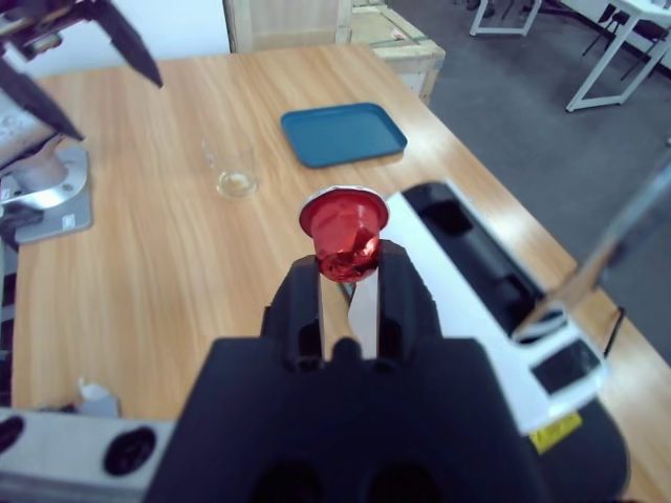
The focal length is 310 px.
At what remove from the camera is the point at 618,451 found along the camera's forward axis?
21.7 cm

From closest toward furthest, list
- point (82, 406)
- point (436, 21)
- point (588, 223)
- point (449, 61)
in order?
point (82, 406) < point (588, 223) < point (449, 61) < point (436, 21)

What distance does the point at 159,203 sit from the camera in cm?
50.2

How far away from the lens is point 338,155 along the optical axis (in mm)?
629

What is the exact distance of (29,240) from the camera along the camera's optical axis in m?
0.43

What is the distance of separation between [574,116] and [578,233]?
1.33 metres

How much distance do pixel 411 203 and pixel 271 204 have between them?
33.5 cm

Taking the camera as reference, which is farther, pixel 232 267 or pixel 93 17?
pixel 232 267

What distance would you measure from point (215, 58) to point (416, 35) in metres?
0.99

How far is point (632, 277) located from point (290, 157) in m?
1.87

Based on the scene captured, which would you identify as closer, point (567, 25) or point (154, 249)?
point (154, 249)

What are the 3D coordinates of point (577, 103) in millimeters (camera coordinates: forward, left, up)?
(2389, -1815, 1276)

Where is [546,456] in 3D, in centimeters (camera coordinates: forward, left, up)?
(21.2, -14.0, -13.1)

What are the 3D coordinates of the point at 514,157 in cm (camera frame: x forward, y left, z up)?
(200.1, -109.4, 70.2)

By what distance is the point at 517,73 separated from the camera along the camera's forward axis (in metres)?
2.69

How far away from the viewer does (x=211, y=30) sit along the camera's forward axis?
76.7cm

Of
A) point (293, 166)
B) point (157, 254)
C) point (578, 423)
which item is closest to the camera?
point (578, 423)

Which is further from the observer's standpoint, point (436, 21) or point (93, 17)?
point (436, 21)

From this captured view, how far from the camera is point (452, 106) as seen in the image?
225.2cm

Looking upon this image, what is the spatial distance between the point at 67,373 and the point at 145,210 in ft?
0.83

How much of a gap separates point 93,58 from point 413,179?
2.561 ft

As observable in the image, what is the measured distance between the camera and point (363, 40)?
1260 millimetres

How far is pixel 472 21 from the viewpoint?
325.3 centimetres
